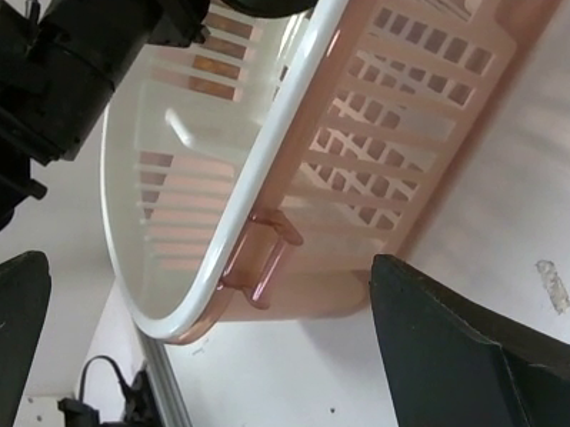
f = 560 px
What depth does the camera see the spot at pixel (480, 124) at? It's about 0.374 m away.
Compare the depth of the spot at pixel (49, 213) and the spot at pixel (273, 9). Which is farther? The spot at pixel (49, 213) is deeper.
Let me know the depth of the spot at pixel (252, 19). 0.559 m.
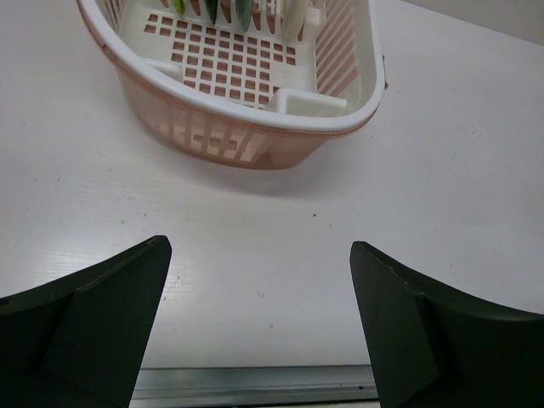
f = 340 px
What depth does the camera see the spot at pixel (400, 159) at? It's about 0.552 m away.
Compare the depth of the spot at pixel (346, 130) and the spot at pixel (116, 378). Which is farther? The spot at pixel (346, 130) is deeper.
Let me know the depth of the spot at pixel (108, 268). 0.103 m.
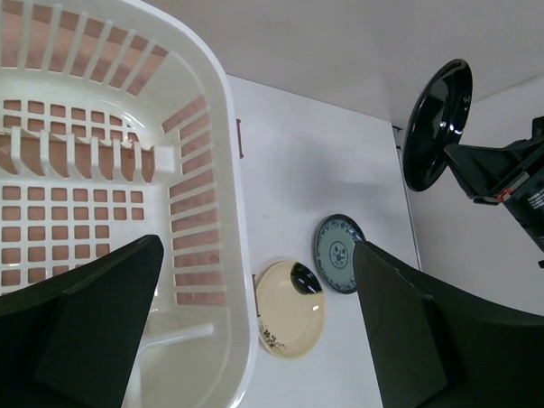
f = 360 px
What depth does the camera see the spot at pixel (494, 165) at? It's about 0.446 m away.
Compare the depth of the spot at pixel (520, 223) and the spot at pixel (347, 283). Which is farther? The spot at pixel (347, 283) is deeper.
Let me know the depth of the spot at pixel (189, 188). 0.419 m.
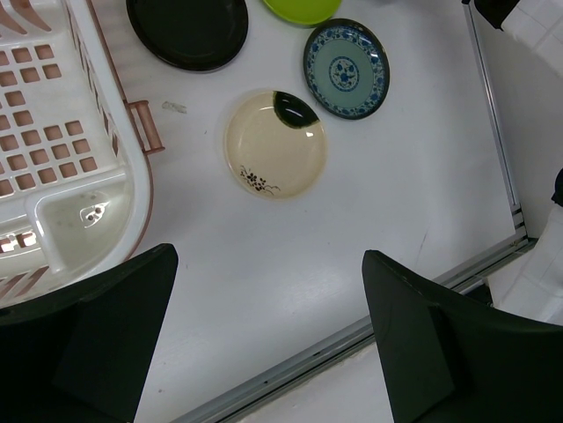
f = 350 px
What depth does the camera see the spot at pixel (160, 122) at? It's about 0.440 m away.
Let me know the depth of the spot at pixel (360, 132). 0.545 m.
